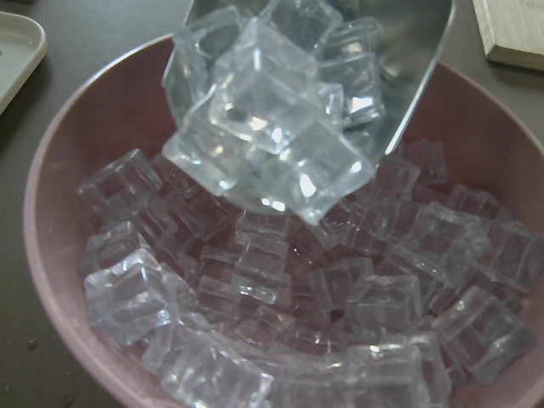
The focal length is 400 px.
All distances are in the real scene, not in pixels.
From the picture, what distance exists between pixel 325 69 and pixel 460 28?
10.96 inches

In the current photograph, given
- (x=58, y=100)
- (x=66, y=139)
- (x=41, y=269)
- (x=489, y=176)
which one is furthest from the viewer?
(x=58, y=100)

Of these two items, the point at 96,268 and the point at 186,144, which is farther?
the point at 96,268

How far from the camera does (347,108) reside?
0.553 feet

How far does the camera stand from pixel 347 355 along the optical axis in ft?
0.492

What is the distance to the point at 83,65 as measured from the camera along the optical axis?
0.303 meters

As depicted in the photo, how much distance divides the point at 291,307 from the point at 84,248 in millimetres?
111

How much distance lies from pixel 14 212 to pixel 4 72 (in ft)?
0.395

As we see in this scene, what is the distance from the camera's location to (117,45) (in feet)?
1.039

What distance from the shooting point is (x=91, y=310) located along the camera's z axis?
0.154 metres

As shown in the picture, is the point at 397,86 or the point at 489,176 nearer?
the point at 397,86

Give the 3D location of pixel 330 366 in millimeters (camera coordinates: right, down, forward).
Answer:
(22, 60, 148)

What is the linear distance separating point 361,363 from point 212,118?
0.104m

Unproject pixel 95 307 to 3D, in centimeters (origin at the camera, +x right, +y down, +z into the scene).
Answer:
(-6.9, 4.0, 15.5)

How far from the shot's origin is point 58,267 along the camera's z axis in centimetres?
15.4

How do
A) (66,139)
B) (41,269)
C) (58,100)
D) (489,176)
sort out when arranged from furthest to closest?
(58,100) → (489,176) → (66,139) → (41,269)

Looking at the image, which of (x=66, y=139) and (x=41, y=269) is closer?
(x=41, y=269)

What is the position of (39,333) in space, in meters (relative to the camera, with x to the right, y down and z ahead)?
(-0.122, 0.067, 0.206)

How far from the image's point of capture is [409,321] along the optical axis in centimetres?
18.7

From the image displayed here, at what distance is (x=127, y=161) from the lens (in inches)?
7.53

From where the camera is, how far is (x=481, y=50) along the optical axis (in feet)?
1.166

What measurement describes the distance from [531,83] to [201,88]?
1.049 ft

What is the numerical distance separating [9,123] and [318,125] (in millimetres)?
236
